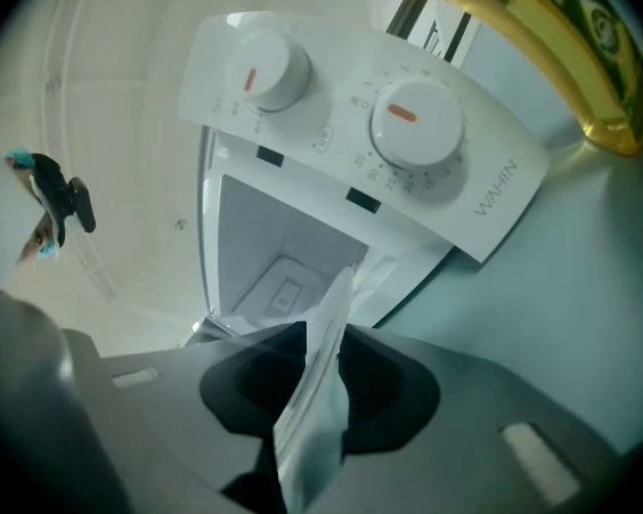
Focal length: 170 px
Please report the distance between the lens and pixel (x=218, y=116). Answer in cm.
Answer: 7.8
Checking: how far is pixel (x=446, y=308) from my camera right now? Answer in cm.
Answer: 12.0
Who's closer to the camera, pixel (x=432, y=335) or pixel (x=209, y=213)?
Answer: pixel (x=432, y=335)
